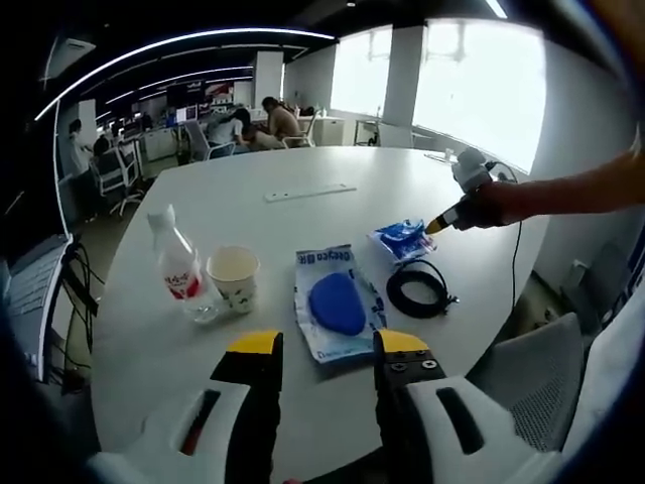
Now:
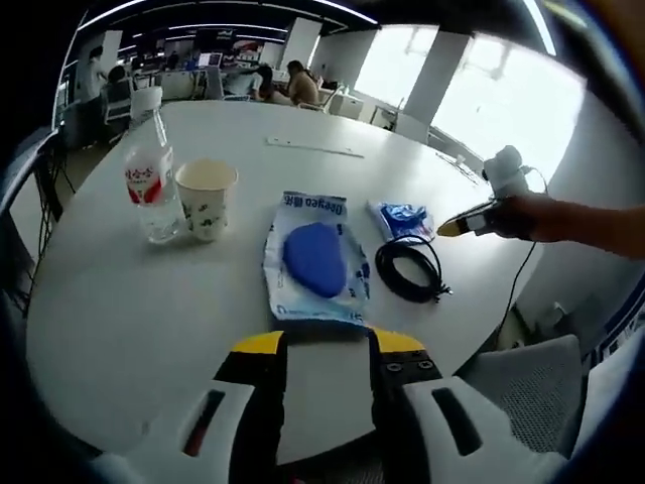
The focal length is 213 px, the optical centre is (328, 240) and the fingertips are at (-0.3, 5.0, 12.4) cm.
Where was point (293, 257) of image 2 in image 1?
[319, 309]
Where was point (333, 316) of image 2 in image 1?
[361, 350]
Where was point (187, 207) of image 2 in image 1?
[224, 292]
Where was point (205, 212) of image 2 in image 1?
[240, 294]
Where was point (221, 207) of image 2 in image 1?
[252, 286]
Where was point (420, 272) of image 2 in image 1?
[428, 291]
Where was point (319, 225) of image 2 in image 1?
[334, 275]
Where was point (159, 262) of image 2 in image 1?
[210, 338]
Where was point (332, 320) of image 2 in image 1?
[360, 353]
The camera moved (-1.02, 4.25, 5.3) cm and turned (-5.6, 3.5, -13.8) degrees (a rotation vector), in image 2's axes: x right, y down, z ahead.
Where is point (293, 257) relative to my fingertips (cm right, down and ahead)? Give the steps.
Same point in image 1: (319, 309)
Lens distortion: too large to triangulate
Depth ≈ 23.8 cm
Right of the camera = (x - centre x) · depth / focal length = (293 - 328) · 23.8 / 213 = -3.9 cm
Down from the camera = (y - centre y) · depth / focal length = (257 - 240) · 23.8 / 213 = 1.9 cm
Offset = (right, down, depth) - fingertips = (-3.9, 1.9, 23.8) - (-0.3, 5.0, 12.4) = (-3.6, -3.1, 11.4) cm
Between the fingers? no
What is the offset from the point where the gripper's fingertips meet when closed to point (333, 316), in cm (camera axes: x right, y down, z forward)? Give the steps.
Same point in image 1: (361, 350)
Lens distortion: too large to triangulate
Depth ≈ 18.8 cm
Right of the camera ≈ 0.5 cm
Down from the camera ≈ 7.1 cm
Offset = (right, down, depth) - fingertips = (0.5, 7.1, 18.8) - (-0.3, 5.0, 12.4) = (0.8, 2.1, 6.4) cm
Between the fingers? no
